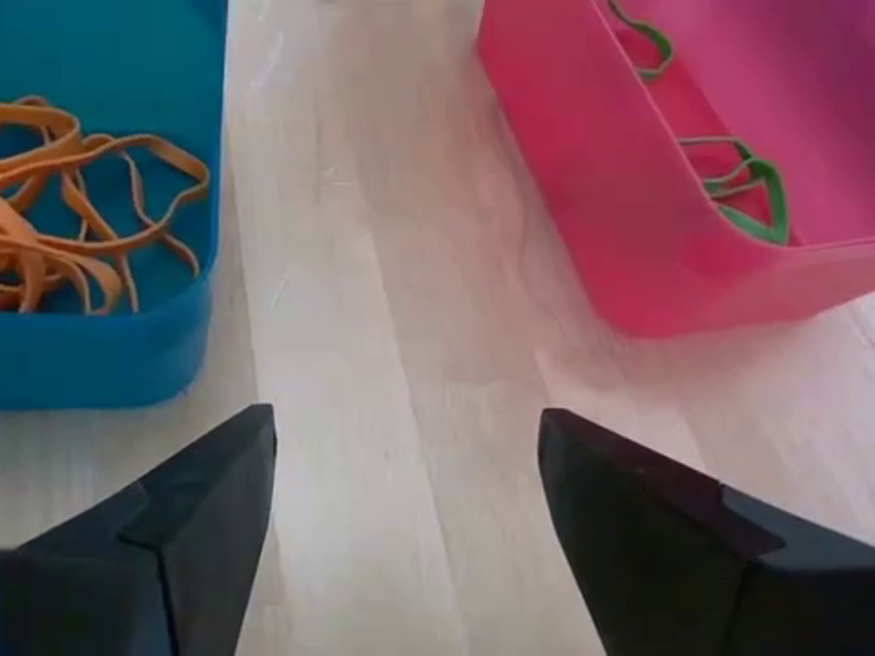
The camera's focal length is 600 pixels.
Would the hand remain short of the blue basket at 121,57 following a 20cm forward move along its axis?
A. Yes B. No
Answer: B
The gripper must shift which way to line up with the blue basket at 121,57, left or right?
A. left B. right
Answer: A
